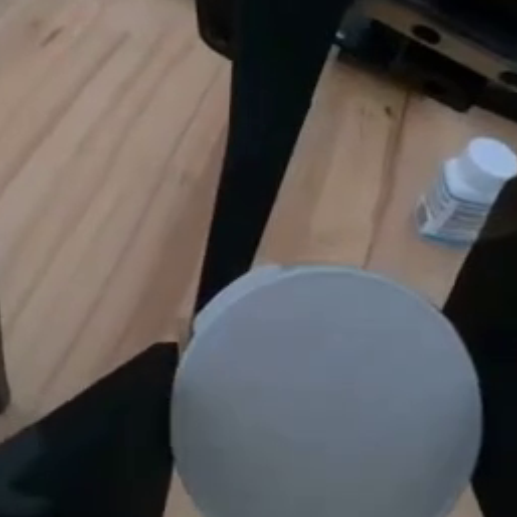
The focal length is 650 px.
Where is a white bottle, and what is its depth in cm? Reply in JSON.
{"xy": [451, 214], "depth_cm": 49.1}
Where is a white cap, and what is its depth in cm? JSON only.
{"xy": [487, 161], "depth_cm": 46.2}
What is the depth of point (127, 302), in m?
0.42
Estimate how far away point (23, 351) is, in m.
0.39
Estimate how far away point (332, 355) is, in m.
0.09
